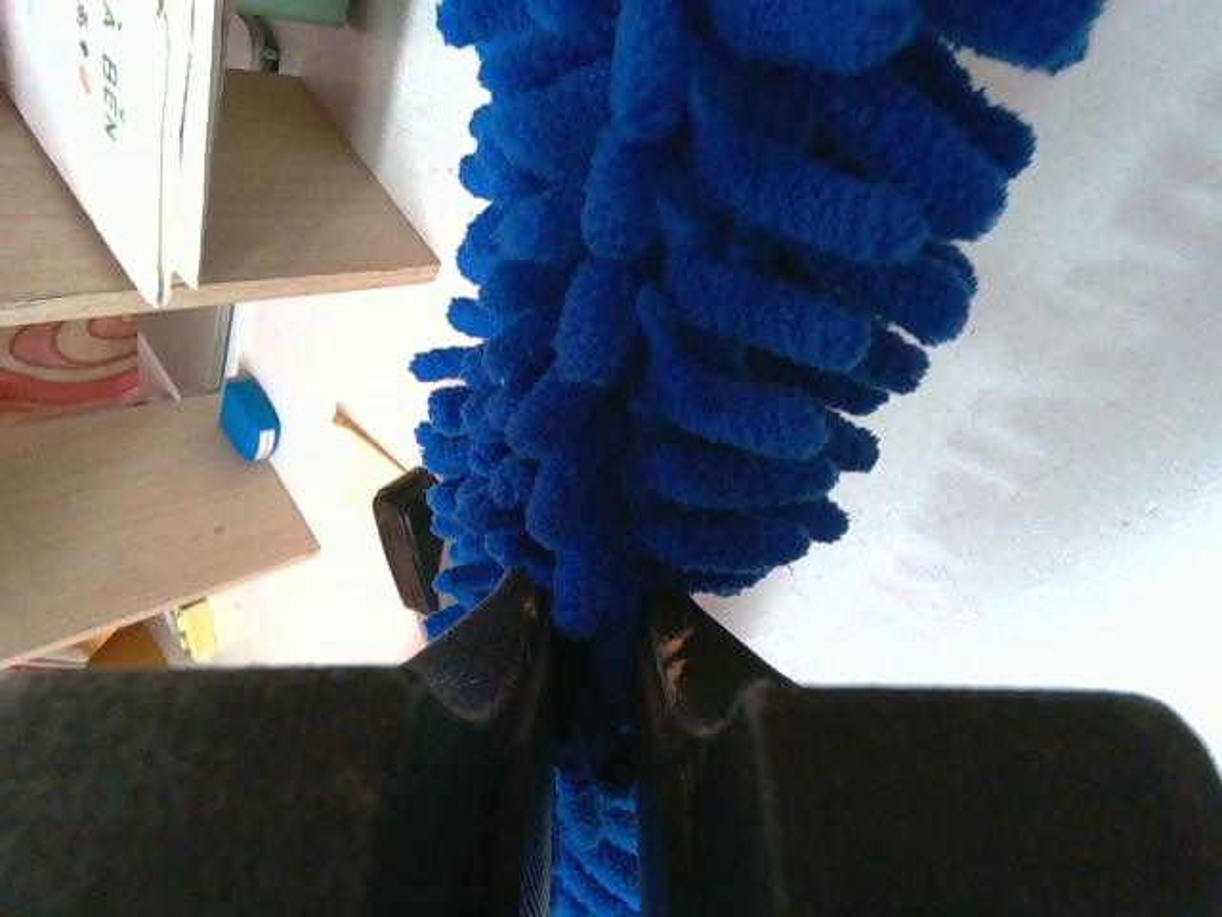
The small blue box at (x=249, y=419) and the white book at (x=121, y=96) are 12.2 inches apart.
